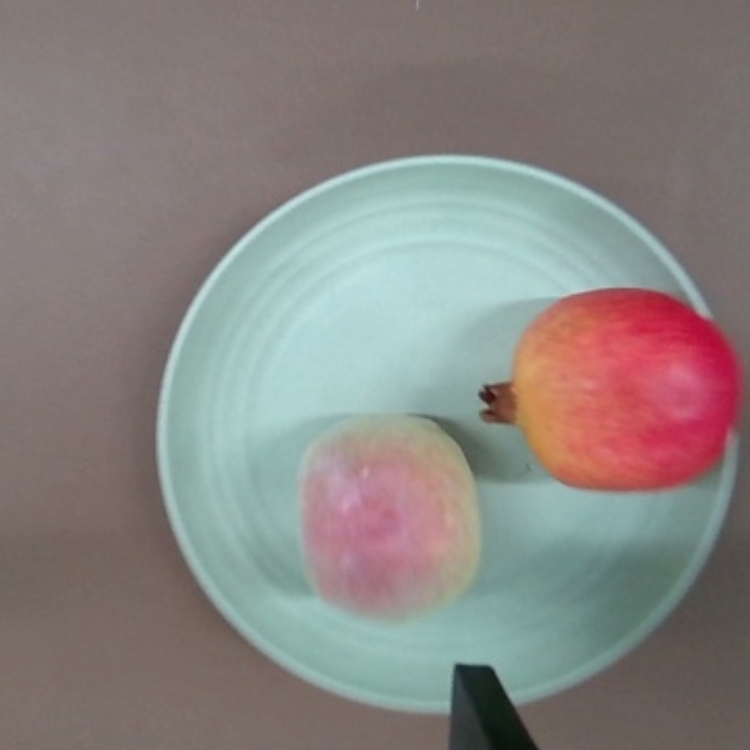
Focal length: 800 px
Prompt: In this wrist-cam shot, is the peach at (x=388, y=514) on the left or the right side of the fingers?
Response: Right

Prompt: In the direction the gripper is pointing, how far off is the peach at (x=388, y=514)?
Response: About 12.4 cm

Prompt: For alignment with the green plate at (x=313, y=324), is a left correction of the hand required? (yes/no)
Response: No

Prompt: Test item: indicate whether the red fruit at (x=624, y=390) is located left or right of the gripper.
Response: Right

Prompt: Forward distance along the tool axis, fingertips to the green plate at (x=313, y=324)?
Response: About 18.5 cm

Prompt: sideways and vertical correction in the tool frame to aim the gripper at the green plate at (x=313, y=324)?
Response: 2.8 cm to the right, 6.7 cm up

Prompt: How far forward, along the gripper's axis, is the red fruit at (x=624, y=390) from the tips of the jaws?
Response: About 11.1 cm

